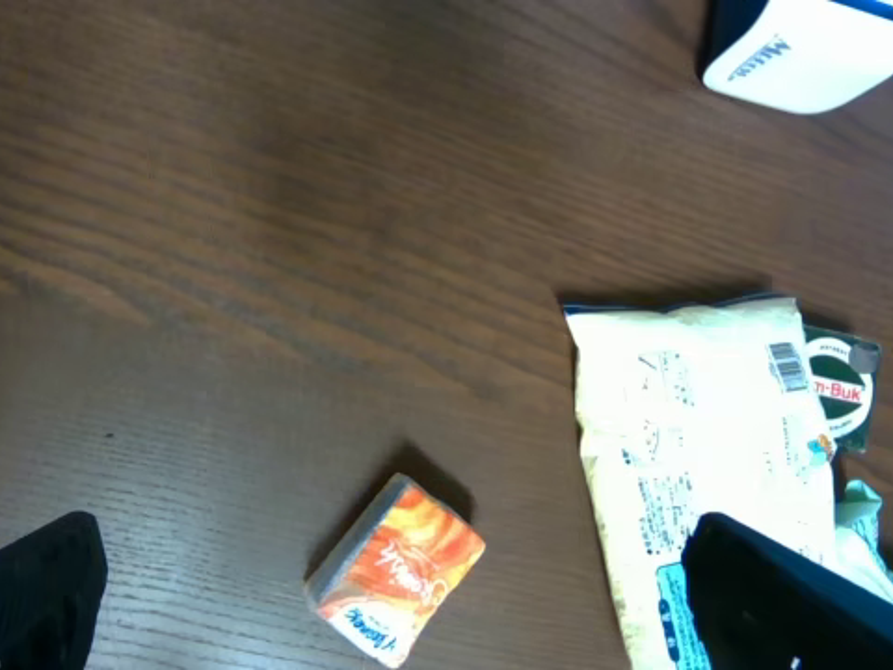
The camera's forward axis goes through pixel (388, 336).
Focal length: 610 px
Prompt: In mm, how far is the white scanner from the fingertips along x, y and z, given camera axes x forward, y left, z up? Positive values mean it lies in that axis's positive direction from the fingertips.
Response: (205, -209, 176)

